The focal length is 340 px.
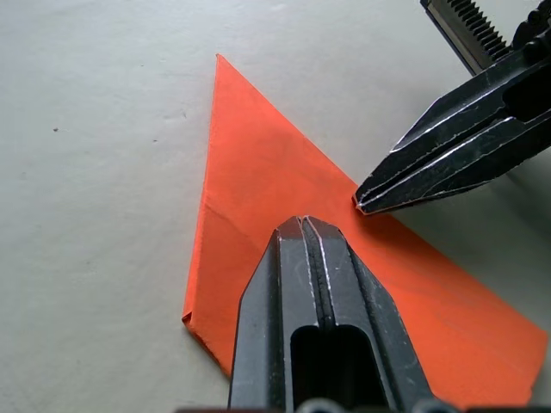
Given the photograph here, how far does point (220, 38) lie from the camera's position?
14.1cm

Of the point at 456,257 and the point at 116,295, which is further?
the point at 456,257

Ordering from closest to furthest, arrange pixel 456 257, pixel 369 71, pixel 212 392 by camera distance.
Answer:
pixel 212 392 → pixel 456 257 → pixel 369 71

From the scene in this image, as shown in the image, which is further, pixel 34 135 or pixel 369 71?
pixel 369 71

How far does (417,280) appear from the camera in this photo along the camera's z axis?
0.11m

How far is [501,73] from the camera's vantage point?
105 millimetres

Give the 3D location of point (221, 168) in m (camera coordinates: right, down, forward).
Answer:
(-0.017, -0.012, 0.108)

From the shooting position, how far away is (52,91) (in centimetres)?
10.9

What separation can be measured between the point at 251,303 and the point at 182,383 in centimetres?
3.2

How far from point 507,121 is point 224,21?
0.382ft

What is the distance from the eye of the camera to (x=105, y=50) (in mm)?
123

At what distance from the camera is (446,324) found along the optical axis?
0.10m

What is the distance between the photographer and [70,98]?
0.358 ft

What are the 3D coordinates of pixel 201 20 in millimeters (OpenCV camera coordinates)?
(-32, -79, 144)

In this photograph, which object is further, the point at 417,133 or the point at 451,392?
the point at 417,133

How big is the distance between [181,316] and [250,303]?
0.095 feet

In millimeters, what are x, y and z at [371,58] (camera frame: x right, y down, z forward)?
(46, -71, 164)

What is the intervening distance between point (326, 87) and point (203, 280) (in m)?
0.10

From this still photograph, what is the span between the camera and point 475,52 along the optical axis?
13.3cm

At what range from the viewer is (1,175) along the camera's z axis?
0.299 ft

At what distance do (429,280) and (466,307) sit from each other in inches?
0.54

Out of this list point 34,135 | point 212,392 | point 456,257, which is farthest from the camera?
point 456,257

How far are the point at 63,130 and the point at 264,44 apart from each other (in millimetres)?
88
